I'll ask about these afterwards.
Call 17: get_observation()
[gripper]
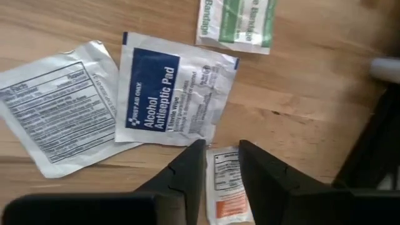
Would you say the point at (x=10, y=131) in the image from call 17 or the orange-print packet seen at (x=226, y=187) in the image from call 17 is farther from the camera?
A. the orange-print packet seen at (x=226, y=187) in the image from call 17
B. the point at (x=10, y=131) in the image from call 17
A

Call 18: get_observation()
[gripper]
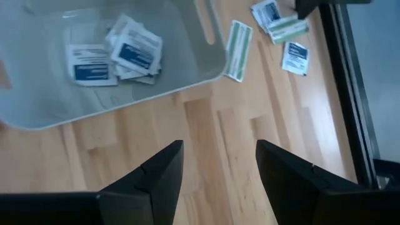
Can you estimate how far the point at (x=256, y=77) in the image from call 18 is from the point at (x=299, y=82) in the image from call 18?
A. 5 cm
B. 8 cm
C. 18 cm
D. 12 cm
B

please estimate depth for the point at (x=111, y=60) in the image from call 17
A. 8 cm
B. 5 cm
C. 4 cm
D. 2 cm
A

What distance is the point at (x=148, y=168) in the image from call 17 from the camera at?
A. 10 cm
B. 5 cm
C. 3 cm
A

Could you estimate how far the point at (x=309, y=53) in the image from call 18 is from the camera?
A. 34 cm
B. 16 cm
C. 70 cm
A

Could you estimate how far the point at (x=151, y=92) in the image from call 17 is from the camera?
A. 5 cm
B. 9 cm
B

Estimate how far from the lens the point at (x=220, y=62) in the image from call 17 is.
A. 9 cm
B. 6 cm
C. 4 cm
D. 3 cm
A

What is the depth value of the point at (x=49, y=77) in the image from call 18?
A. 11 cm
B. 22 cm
B

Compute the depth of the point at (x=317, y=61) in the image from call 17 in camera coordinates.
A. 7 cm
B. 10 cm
B

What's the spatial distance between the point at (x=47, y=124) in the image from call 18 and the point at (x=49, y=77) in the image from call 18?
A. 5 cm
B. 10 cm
A

